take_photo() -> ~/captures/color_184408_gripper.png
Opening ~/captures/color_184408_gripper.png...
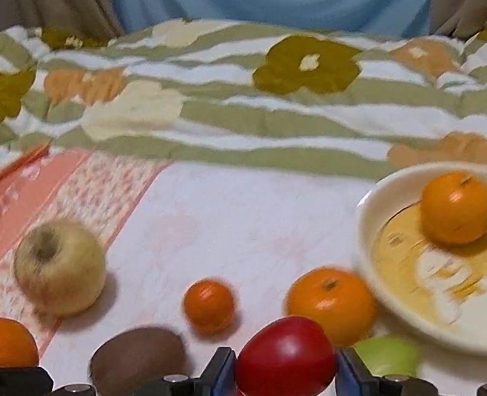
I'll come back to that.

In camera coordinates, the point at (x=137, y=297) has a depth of 336 mm.
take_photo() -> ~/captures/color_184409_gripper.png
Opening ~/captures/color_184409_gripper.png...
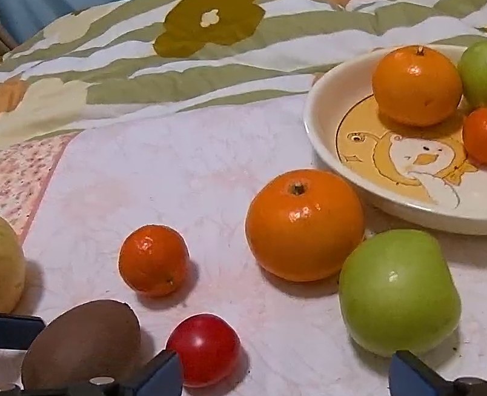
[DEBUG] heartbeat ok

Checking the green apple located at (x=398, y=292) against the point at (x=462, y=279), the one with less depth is the green apple located at (x=398, y=292).
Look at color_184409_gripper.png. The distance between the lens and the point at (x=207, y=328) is 187 mm.
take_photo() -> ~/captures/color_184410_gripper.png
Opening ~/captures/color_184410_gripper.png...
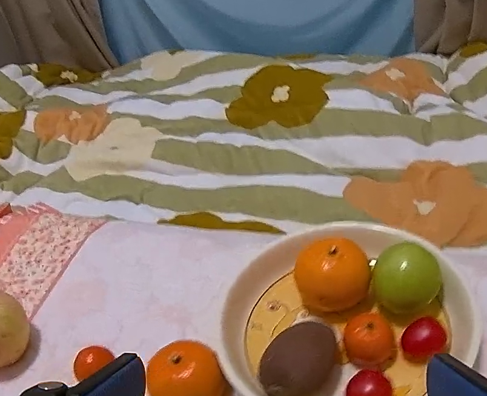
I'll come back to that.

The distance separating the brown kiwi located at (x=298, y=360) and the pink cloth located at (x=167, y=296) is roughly 165 mm.
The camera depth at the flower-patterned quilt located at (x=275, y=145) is 929 mm.
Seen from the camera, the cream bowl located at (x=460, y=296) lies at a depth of 315 mm.
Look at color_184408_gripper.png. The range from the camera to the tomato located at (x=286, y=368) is 127 mm.
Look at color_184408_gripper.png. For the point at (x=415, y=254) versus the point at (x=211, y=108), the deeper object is the point at (x=211, y=108).
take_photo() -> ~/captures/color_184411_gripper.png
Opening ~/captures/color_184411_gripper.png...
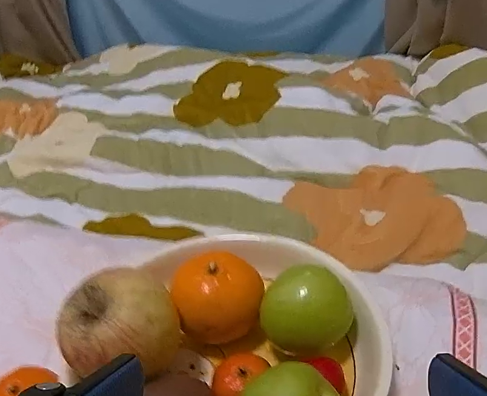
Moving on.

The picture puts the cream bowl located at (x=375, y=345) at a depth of 245 mm.
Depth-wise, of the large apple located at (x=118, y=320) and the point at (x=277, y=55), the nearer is the large apple located at (x=118, y=320).
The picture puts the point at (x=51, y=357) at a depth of 295 mm.
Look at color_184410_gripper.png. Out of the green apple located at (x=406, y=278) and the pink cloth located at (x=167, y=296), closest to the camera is the green apple.
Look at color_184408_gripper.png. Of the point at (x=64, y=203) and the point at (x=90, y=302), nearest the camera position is the point at (x=90, y=302).
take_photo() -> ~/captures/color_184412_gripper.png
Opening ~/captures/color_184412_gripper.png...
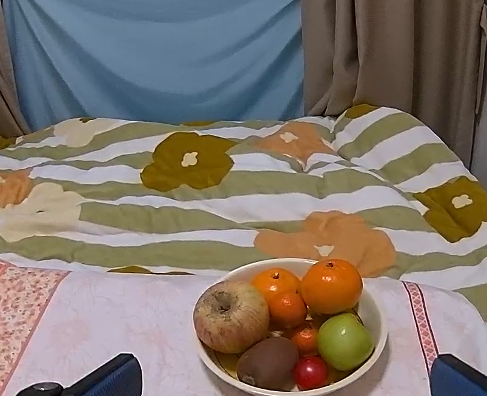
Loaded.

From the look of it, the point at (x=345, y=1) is 1239 mm from the camera.
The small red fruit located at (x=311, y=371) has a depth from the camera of 389 mm.
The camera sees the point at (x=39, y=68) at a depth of 1651 mm.
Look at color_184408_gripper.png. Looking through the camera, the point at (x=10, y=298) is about 349 mm away.
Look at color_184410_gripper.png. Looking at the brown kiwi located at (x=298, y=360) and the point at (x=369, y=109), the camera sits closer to the brown kiwi located at (x=298, y=360).
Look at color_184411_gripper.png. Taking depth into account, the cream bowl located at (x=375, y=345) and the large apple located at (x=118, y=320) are 146 mm apart.
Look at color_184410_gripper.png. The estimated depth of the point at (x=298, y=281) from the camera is 350 mm.
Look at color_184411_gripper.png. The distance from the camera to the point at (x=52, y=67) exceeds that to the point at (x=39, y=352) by 1246 mm.
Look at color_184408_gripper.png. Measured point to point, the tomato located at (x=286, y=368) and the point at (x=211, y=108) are 840 mm apart.
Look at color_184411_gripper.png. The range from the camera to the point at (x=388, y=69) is 1103 mm.
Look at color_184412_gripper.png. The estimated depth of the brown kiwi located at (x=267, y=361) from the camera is 389 mm.
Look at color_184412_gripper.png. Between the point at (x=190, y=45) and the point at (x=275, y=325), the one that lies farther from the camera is the point at (x=190, y=45).
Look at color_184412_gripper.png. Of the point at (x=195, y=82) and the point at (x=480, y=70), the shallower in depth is the point at (x=480, y=70).
